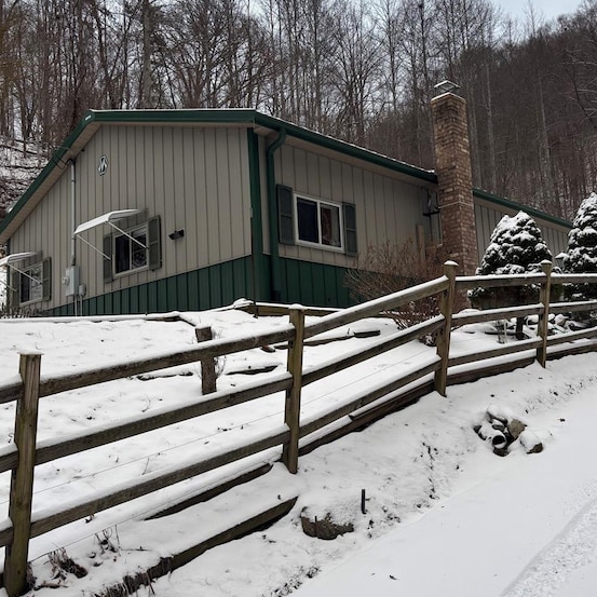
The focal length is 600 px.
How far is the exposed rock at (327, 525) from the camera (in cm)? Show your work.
Opposite edges: (301, 525), (354, 529)
Actual size ≈ 31.5 cm
Size in the image = sqrt((354 - 301)^2 + (529 - 525)^2) = 53 px
Depth = focal length * actual size / size in the image = 600 * 31.5 / 53 = 356.6 cm
